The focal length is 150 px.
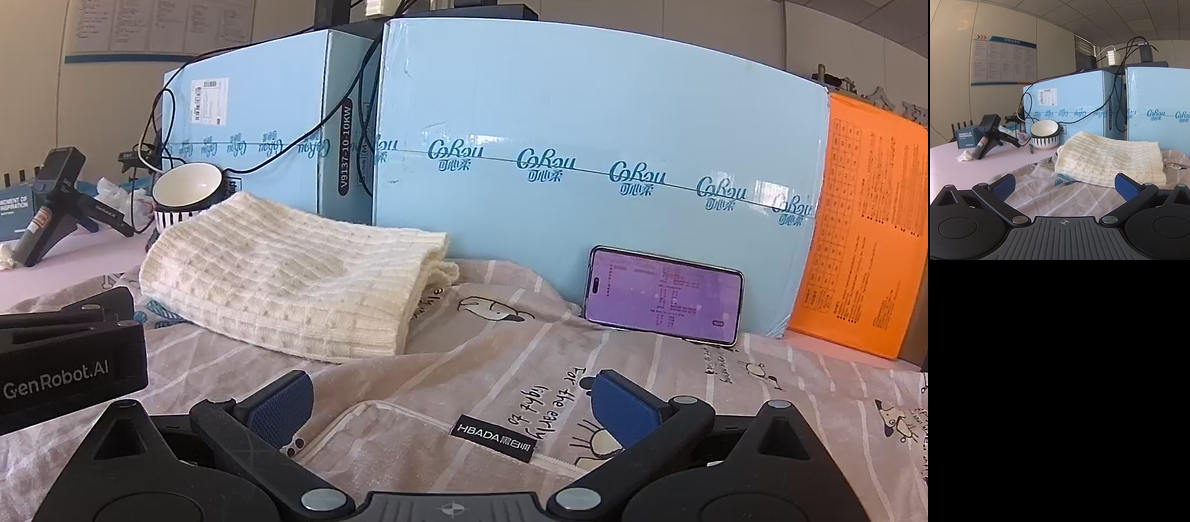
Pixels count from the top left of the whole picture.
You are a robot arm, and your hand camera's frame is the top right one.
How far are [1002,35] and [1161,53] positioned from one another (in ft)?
12.121

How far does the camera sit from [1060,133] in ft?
2.107

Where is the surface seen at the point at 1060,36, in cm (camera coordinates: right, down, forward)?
(-0.1, -206.3, 291.9)

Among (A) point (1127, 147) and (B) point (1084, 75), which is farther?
(B) point (1084, 75)

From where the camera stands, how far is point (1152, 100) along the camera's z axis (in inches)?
14.85

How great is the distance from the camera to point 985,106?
1965 millimetres

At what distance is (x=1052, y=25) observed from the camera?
8.848 feet

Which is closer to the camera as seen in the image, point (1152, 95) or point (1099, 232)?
point (1099, 232)

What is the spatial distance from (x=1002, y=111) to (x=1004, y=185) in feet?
7.368

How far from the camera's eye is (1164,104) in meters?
0.359

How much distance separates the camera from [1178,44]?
258.4 cm

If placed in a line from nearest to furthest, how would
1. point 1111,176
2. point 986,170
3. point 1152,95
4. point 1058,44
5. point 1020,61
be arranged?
1. point 1111,176
2. point 1152,95
3. point 986,170
4. point 1020,61
5. point 1058,44

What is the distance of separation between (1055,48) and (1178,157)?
3097mm

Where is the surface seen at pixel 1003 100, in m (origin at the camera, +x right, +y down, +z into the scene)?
(-0.853, -0.451, 2.166)

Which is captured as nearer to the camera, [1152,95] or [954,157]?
[1152,95]

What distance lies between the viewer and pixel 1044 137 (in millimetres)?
577

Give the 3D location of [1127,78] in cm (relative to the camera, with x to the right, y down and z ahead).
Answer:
(19.8, -15.4, 40.7)

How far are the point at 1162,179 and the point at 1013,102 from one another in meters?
2.326

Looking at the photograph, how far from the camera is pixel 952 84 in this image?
5.130 feet

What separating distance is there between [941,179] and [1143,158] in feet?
1.803

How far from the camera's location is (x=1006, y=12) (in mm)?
1924

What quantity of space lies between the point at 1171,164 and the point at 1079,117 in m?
0.358

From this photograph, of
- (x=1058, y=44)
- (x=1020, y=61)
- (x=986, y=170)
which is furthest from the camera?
(x=1058, y=44)
